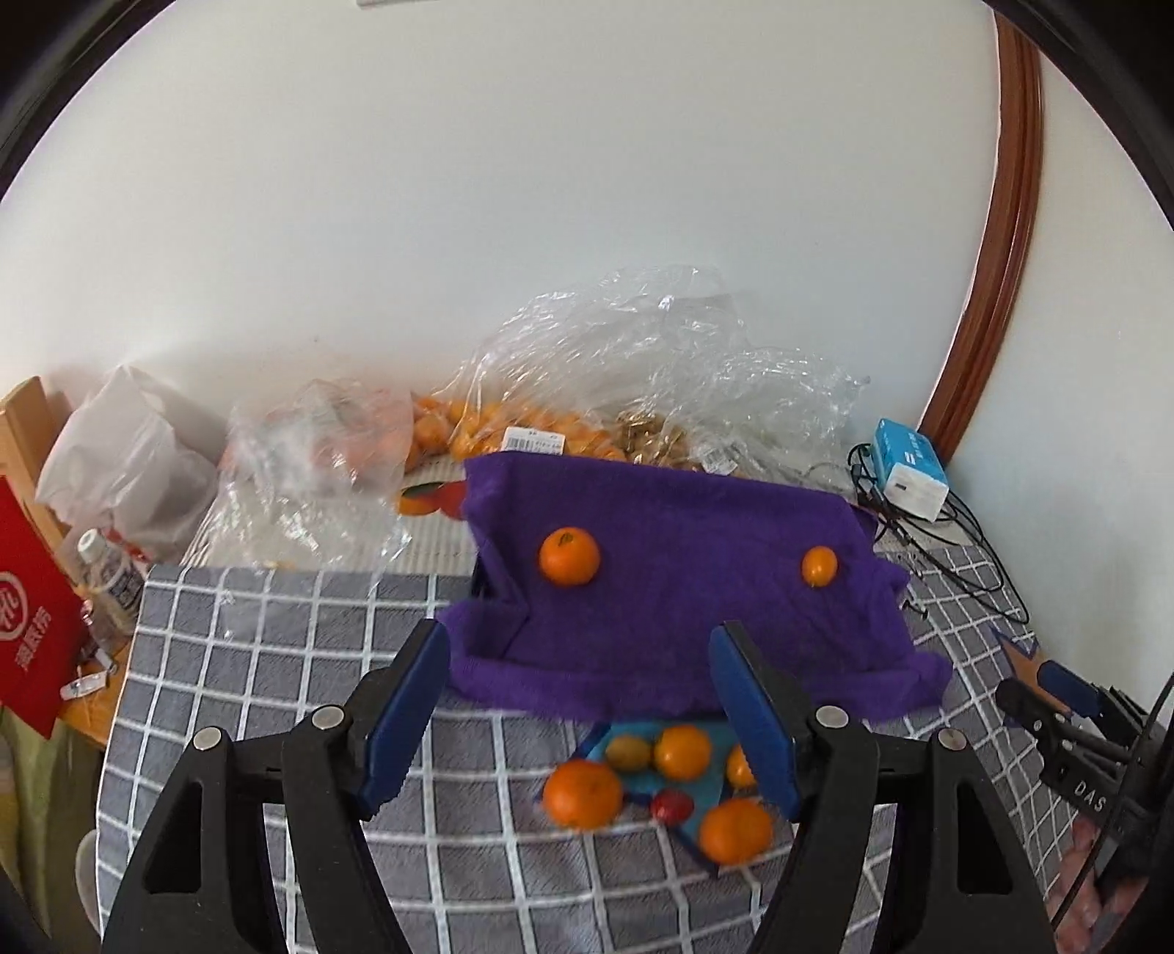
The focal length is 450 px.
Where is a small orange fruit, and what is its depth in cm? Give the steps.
Location: (569, 555)
Edges: (538, 556), (600, 556)
Size in pixels = 600 - 538 = 62 px
Actual size ≈ 4.2 cm
Distance from the camera = focal length · actual size / size in pixels = 450 · 4.2 / 62 = 30.5 cm
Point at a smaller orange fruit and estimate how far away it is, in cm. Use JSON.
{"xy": [682, 753], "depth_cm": 21.6}
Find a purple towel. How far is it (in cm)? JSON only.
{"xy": [698, 551], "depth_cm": 36.3}
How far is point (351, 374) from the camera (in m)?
0.437
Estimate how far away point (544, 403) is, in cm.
42.4
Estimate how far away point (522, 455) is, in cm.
37.7
